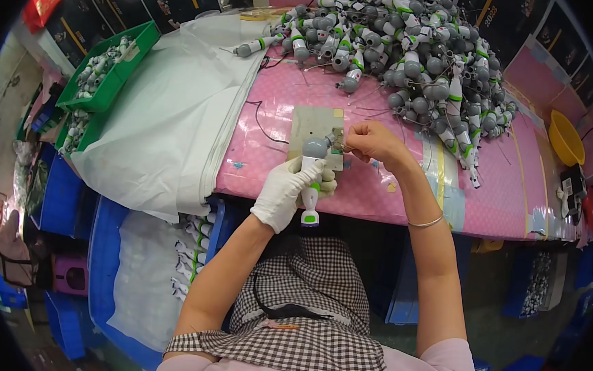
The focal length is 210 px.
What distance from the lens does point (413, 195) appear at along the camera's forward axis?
0.918ft

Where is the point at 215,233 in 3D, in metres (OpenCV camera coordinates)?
(-0.176, 0.104, 0.427)

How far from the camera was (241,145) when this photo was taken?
16.20 inches

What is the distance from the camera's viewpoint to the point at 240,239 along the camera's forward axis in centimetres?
28.2

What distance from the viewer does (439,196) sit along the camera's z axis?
0.367 metres

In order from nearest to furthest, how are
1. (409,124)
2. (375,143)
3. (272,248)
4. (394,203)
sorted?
(375,143) < (394,203) < (409,124) < (272,248)

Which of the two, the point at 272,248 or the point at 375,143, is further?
the point at 272,248

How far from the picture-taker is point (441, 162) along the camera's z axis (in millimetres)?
383

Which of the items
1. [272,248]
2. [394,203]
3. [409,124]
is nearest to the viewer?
[394,203]

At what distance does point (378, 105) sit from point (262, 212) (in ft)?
1.160

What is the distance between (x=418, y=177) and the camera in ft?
0.889

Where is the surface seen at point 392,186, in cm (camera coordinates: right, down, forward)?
(18.3, 0.3, 37.2)

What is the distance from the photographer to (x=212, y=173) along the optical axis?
38.5 centimetres

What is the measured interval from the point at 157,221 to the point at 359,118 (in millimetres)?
665

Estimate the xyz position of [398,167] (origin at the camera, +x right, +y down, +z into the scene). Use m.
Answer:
(0.150, -0.025, 0.284)

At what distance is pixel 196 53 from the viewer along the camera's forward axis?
1.586 ft

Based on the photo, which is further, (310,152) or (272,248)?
(272,248)

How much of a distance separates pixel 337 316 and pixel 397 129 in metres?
0.427

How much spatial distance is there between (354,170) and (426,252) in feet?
0.655

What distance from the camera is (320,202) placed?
37.7 centimetres

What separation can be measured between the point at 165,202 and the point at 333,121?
386mm

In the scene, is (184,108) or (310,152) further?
(184,108)

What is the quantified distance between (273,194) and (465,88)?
514mm
